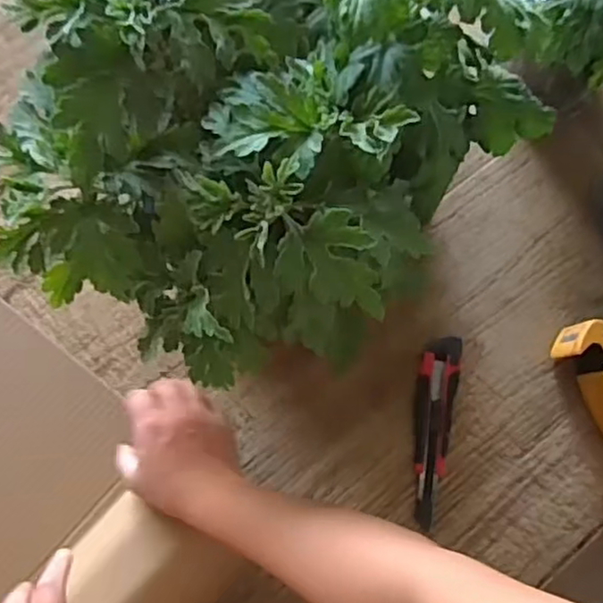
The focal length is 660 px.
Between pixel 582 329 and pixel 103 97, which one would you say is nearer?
pixel 103 97

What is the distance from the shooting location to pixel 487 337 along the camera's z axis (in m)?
0.67

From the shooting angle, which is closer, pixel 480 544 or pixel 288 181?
pixel 288 181

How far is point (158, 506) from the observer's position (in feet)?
1.60

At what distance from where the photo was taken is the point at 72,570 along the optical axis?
1.708 feet

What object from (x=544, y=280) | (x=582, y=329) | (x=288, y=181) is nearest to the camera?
(x=288, y=181)

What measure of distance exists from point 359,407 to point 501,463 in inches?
6.18

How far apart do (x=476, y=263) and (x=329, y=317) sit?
0.30m

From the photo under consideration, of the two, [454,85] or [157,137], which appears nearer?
[157,137]

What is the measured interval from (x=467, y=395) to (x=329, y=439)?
5.87 inches

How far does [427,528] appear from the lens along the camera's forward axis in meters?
0.61

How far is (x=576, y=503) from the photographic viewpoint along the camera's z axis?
24.83 inches

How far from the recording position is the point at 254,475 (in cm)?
62.8

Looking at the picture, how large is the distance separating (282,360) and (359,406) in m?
0.09

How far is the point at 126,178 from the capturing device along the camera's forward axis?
0.42 m

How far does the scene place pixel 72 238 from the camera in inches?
16.09

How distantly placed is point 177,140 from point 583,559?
53.5 cm

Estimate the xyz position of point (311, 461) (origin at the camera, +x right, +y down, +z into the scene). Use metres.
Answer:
(0.012, 0.159, 0.632)

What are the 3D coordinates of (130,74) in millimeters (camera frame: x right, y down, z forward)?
(-88, -120, 392)

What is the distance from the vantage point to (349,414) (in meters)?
0.64

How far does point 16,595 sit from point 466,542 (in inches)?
15.53

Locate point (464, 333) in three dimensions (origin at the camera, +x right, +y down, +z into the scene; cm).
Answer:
(17.2, 3.5, 66.1)

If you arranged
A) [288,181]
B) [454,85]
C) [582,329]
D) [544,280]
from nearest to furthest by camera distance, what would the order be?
[288,181], [454,85], [582,329], [544,280]
